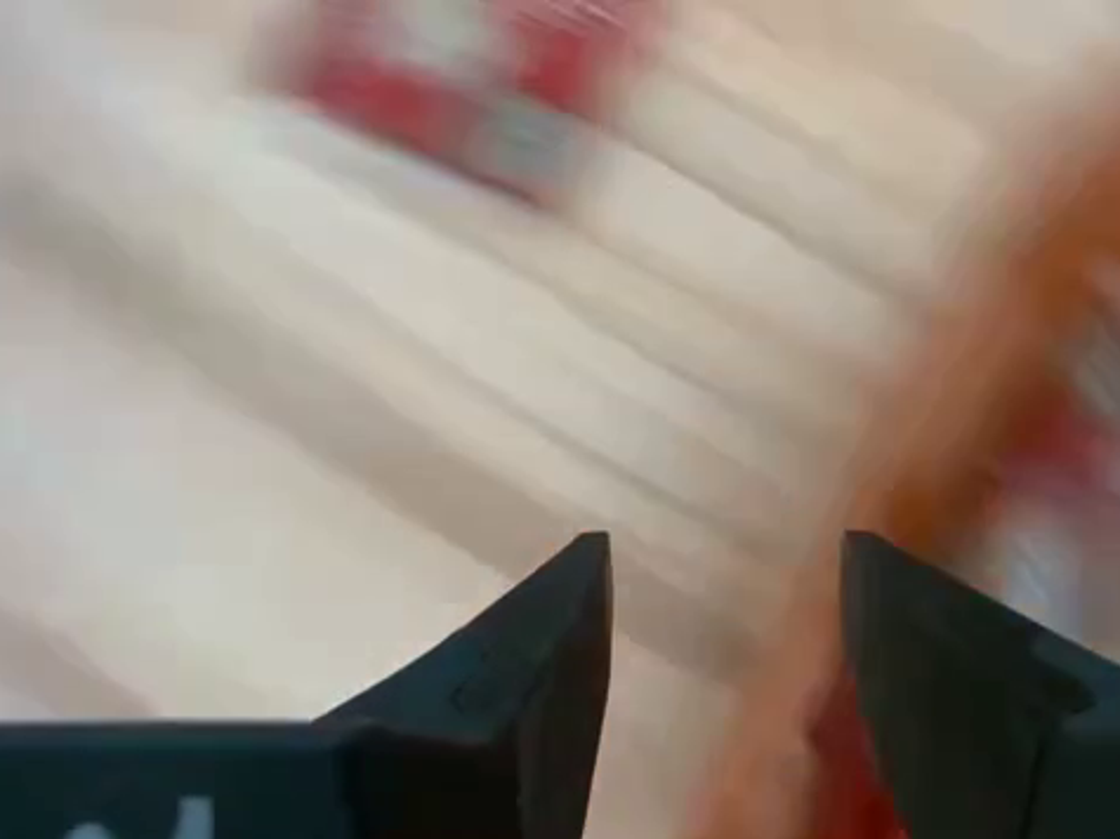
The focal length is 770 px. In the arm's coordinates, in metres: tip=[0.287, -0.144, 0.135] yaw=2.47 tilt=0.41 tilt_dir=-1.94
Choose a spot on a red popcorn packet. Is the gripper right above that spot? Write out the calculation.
Red popcorn packet: pixel (465, 78)
Going straight down, the gripper lands at: (749, 500)
Offset right in the picture ≈ -0.097 m
Offset up in the picture ≈ 0.145 m
Picture right, in the arm's axes = (cos(yaw), sin(yaw)) = (cos(2.47), sin(2.47)) = (-0.783, 0.622)
Picture up, in the arm's axes = (-sin(yaw), cos(yaw)) = (-0.622, -0.783)
Move = offset right · picture right + offset up · picture up = -0.097 · (-0.783, 0.622) + 0.145 · (-0.622, -0.783) = (-0.014, -0.174) m
New position = tip + move = (0.287, -0.144) + (-0.014, -0.174) = (0.273, -0.318) m
Length of the move = √((-0.014)² + (-0.174)²) = 0.175 m
Lined up (within 0.02 m)? 0.175 ≥ 0.02, so no
